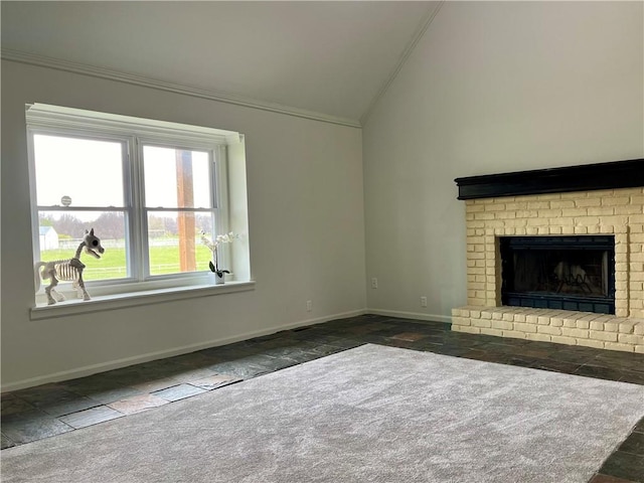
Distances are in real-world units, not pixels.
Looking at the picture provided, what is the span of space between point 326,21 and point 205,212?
2.22 metres

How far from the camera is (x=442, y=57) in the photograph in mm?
5680

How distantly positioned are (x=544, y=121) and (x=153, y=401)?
4.23 meters

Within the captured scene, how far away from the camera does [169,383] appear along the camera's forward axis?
12.4ft

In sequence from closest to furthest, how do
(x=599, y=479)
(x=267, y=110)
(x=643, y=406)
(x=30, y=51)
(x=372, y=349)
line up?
1. (x=599, y=479)
2. (x=643, y=406)
3. (x=30, y=51)
4. (x=372, y=349)
5. (x=267, y=110)

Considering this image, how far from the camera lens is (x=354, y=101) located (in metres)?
6.15

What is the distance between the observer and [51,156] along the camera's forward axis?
4.23 meters

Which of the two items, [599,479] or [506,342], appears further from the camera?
[506,342]

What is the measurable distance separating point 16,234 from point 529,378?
377cm

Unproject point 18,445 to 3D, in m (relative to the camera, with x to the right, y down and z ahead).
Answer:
(-1.61, 1.08, 2.75)

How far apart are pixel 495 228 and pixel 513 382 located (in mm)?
2156

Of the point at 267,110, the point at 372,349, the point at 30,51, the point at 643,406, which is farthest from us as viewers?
the point at 267,110

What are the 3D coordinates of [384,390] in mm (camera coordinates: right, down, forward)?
(416, 989, 3430)

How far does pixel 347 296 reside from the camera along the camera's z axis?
6336mm

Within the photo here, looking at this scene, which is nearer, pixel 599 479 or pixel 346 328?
pixel 599 479

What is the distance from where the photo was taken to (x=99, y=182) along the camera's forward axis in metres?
4.48

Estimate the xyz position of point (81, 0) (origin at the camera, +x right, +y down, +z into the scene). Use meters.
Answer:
(-1.67, -1.67, 3.58)

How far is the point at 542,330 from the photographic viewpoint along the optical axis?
15.5ft

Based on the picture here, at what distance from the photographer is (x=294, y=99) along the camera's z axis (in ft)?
18.4

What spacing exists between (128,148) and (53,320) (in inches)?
65.3

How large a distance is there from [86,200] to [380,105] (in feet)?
11.6

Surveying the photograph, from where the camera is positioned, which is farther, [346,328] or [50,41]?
[346,328]

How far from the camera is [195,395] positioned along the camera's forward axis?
347 cm
